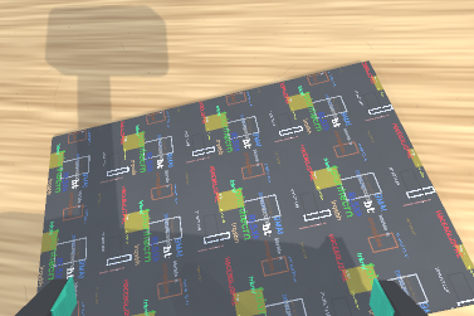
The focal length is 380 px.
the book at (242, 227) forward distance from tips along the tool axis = 5.1 cm.
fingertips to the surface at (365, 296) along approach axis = 1.9 cm.
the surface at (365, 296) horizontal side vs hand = Right.
